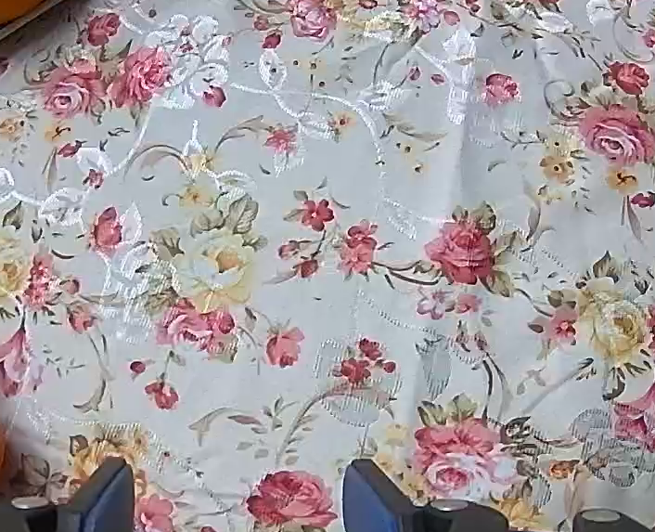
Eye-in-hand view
In this image, the depth of the spot at (x=81, y=400) is roughly 23 centimetres.
Between the spot at (x=538, y=11) and the spot at (x=483, y=430), the greater distance from the camera belongs to the spot at (x=538, y=11).
Looking through the camera, the spot at (x=320, y=409) is about 22 centimetres away.
Taking depth into account, the spot at (x=483, y=430) and the spot at (x=405, y=97) are 12 centimetres apart.
The image puts the spot at (x=505, y=338) at a depth of 22 centimetres.
From the lens, the spot at (x=158, y=466) is about 22 centimetres away.
